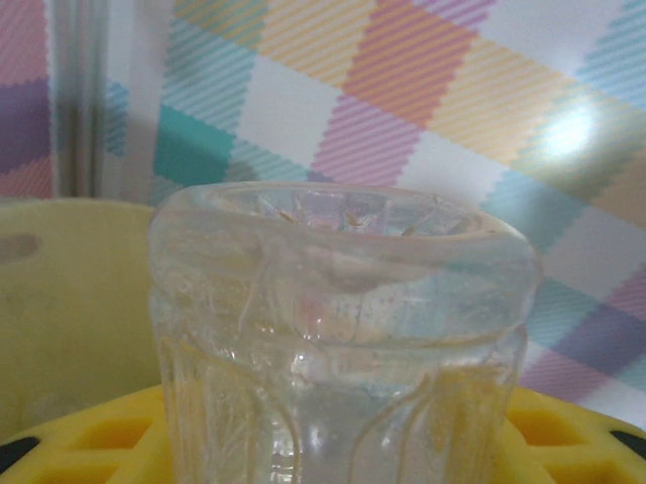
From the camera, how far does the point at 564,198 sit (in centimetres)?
38.0

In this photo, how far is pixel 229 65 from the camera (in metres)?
0.384

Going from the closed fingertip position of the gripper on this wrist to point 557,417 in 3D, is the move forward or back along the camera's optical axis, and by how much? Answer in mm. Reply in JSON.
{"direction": "back", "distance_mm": 28}

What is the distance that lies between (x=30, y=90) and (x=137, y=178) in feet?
0.452

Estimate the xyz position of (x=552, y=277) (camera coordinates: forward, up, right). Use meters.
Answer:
(0.427, -0.038, 0.256)

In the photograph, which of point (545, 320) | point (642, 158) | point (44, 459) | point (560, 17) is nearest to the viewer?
point (44, 459)

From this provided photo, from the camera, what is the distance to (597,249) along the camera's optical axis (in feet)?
1.310

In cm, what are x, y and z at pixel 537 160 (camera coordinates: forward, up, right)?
(36.7, 7.7, 20.6)

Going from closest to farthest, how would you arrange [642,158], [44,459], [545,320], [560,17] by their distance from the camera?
[44,459] → [560,17] → [642,158] → [545,320]

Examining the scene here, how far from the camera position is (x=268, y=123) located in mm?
406

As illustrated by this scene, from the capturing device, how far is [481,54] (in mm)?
333

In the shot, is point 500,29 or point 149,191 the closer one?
point 500,29

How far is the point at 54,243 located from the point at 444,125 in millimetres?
360

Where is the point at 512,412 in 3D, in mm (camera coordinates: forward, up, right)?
(68, -30, 34)

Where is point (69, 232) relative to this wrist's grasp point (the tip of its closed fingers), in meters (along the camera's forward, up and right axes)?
(0.238, 0.044, -0.210)

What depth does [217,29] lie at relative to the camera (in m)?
0.369

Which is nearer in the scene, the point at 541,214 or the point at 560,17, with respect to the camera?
the point at 560,17

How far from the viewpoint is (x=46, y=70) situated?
0.378 m

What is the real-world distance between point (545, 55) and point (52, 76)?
1.486 feet

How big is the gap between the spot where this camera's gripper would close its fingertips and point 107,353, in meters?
0.409

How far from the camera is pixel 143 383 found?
0.461m

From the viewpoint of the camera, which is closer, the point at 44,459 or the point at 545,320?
the point at 44,459

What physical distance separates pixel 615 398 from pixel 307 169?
47.9 centimetres

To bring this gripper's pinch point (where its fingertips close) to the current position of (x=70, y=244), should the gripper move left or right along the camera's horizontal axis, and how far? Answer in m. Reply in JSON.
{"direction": "left", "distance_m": 0.214}

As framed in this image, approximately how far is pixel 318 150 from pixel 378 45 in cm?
11.3

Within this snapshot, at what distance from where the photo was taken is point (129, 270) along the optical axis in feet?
1.231

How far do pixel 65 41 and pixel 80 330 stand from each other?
27.8 cm
